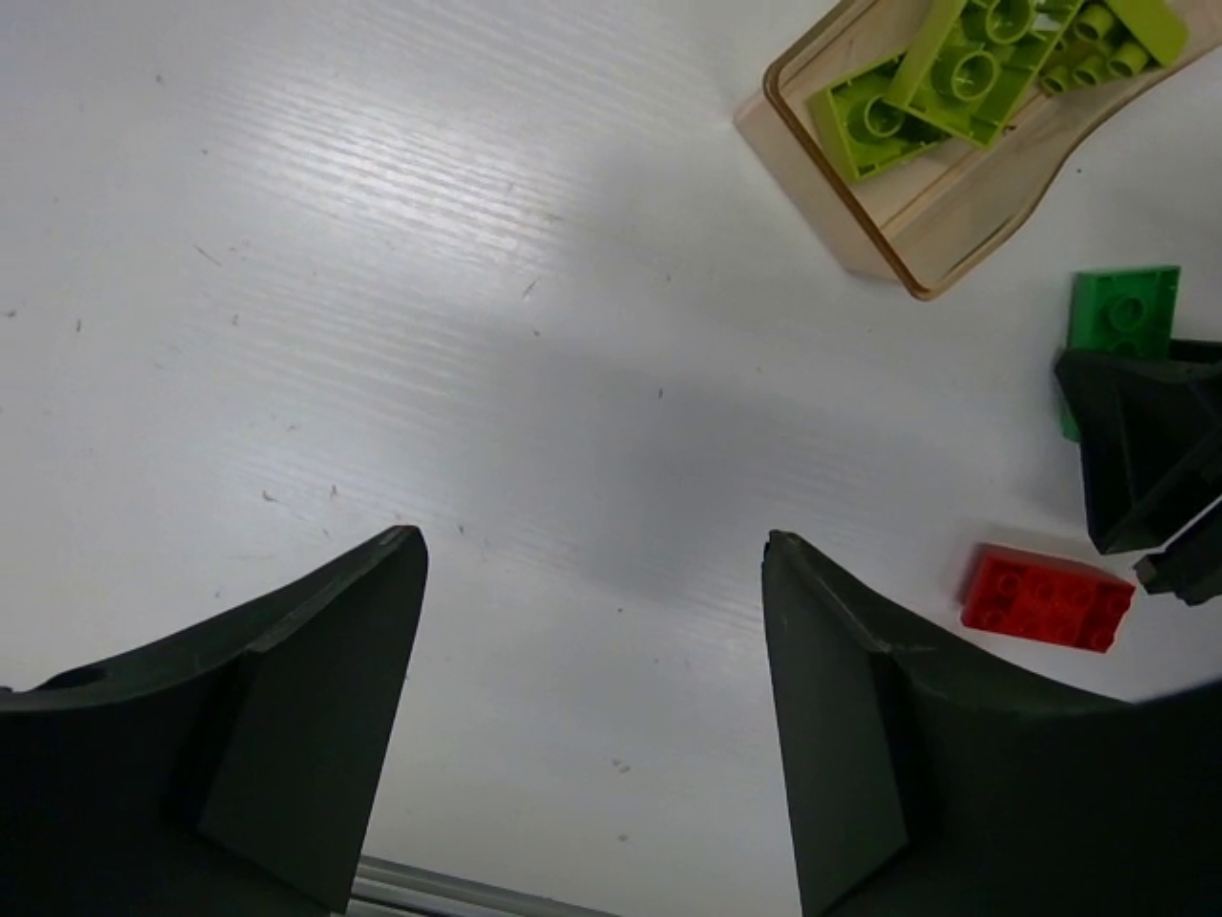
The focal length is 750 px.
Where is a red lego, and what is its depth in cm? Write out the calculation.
Location: (1066, 602)
Edge pixels: (972, 584), (1124, 616)
Size in the image = √((1124 - 972)² + (616 - 584)²) = 155 px
Physical size ≈ 6.4 cm
Distance = focal length × physical size / size in the image = 750 × 6.4 / 155 = 31.0 cm
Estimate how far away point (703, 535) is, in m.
0.304
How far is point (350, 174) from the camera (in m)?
0.260
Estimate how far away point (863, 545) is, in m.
0.308
